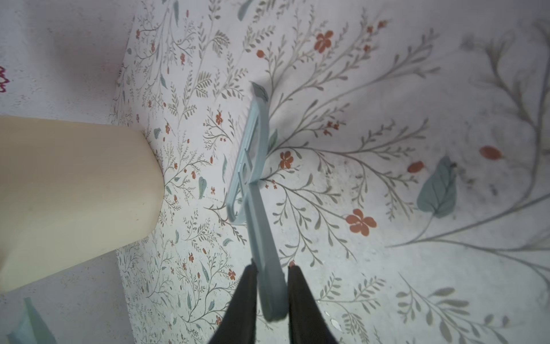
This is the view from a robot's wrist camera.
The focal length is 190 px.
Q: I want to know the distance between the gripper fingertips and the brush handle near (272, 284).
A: 15 mm
